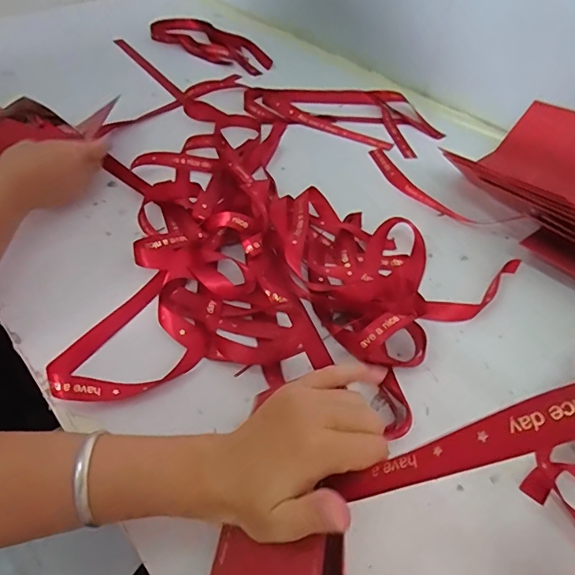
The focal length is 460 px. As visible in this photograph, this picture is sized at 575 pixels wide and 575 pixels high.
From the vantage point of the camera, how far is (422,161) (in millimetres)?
639

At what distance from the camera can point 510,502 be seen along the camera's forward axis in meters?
0.334

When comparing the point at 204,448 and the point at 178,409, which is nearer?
the point at 204,448

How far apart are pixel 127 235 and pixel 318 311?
230mm

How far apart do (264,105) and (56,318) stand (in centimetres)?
45.6

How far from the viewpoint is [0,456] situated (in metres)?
0.279

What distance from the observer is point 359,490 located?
241mm

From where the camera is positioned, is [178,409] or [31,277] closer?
[178,409]

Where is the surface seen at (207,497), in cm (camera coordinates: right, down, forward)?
(-4.4, 11.7, 25.4)

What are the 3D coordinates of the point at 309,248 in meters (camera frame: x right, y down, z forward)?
(0.023, -0.042, 0.488)

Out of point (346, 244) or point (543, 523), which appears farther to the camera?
point (346, 244)

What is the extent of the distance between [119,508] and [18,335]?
228 millimetres

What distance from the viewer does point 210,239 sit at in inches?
18.76

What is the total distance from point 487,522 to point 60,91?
3.840 ft

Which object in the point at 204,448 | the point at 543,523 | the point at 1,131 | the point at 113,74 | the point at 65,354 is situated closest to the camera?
the point at 204,448

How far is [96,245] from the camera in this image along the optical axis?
498 mm

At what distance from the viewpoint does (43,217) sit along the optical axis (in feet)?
1.726

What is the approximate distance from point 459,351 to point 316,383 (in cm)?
20.2

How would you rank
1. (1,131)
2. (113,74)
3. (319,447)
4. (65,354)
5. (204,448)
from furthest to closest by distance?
1. (113,74)
2. (1,131)
3. (65,354)
4. (204,448)
5. (319,447)

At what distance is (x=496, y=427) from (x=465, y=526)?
160 millimetres

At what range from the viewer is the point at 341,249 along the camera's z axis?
497 millimetres

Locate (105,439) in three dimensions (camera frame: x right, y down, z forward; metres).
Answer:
(-0.112, 0.094, 0.282)

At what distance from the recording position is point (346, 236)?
0.508 metres
